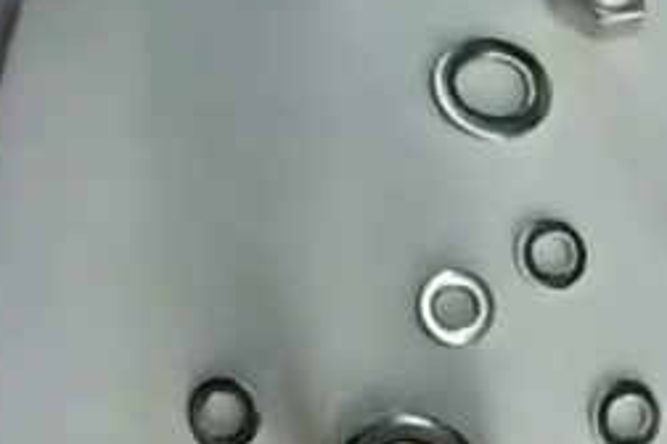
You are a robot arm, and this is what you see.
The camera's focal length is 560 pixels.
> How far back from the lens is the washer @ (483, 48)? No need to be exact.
0.16 m
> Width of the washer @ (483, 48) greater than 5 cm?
Nope
